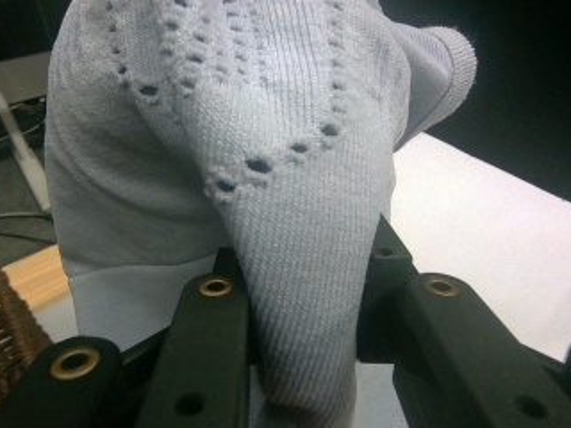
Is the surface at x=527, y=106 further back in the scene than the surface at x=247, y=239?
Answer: Yes.
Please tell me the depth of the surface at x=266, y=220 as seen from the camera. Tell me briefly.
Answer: The camera is 0.072 m from the surface at x=266, y=220.
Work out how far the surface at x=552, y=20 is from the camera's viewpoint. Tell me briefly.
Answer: 0.781 m or so.
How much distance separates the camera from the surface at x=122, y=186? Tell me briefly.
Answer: I'd say 0.098 m.
